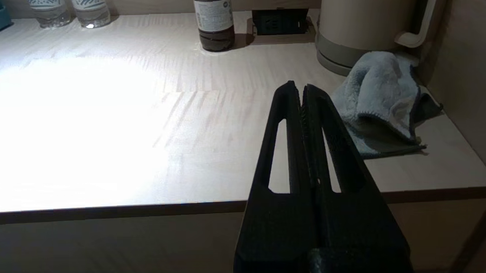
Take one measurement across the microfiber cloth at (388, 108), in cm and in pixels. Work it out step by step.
Real size ≈ 13.0 cm
Edges: (361, 56), (412, 152)
Apparent size = √((412 − 361)² + (152 − 56)²) = 109 px
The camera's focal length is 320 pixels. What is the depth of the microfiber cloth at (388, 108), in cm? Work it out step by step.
Distance from the camera = focal length × real size ÷ apparent size = 320 × 13.0 ÷ 109 = 38.2 cm
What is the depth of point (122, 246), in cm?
35.8
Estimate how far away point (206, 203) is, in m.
0.331
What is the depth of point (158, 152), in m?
0.387
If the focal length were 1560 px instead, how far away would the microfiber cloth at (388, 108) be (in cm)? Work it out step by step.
Distance from the camera = focal length × real size ÷ apparent size = 1560 × 13.0 ÷ 109 = 186.1 cm
